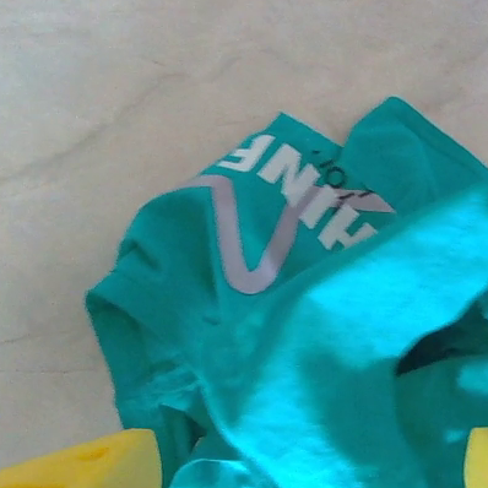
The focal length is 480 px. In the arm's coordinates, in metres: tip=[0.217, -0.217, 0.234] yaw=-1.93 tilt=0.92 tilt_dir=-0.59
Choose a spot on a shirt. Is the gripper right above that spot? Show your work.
Shirt: pixel (327, 356)
Where the gripper would land: (210, 480)
Error right in the picture ≈ 0.018 m
Error up in the picture ≈ 0.032 m
Picture right, in the arm's axes = (cos(yaw), sin(yaw)) = (cos(-1.93), sin(-1.93)) = (-0.352, -0.936)
Picture up, in the arm's axes = (-sin(yaw), cos(yaw)) = (0.936, -0.352)
Move = error right × picture right + error up × picture up = 0.018 × (-0.352, -0.936) + 0.032 × (0.936, -0.352) = (0.024, -0.028) m
Goal = tip + move = (0.217, -0.217) + (0.024, -0.028) = (0.241, -0.245) m
Distance to move = √(0.024² + (-0.028)²) = 0.037 m
Lined up (within 0.02 m)? 0.037 ≥ 0.02, so no
